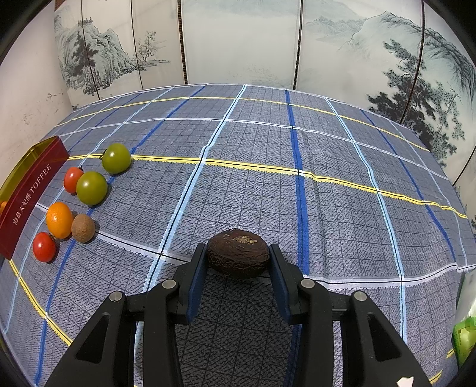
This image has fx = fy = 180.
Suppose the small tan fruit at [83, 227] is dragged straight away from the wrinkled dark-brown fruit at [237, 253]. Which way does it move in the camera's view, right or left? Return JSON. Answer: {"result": "left"}
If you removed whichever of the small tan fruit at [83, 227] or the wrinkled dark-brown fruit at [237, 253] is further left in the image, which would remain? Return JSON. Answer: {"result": "the wrinkled dark-brown fruit"}
